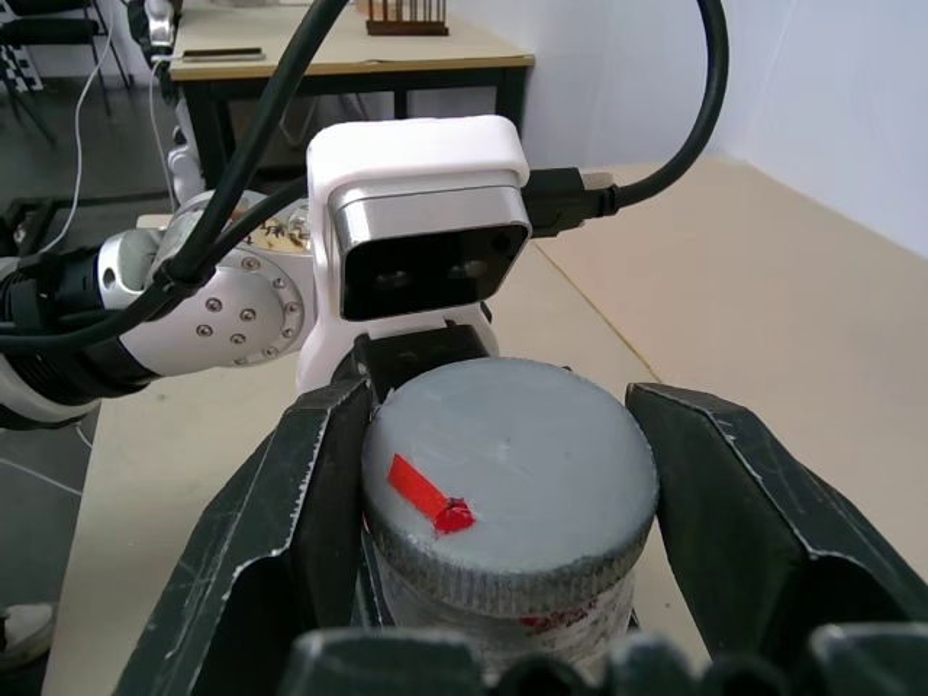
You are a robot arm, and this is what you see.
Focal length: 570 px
Q1. How wide must the gripper open to fit around the grey ribbed lid located at (548, 463)?
A1. Approx. 0.043 meters.

Q2. Compute the norm of the vector from the red strip located at (450, 514) to the grey ribbed lid located at (548, 463).
A2. Approx. 0.017 meters.

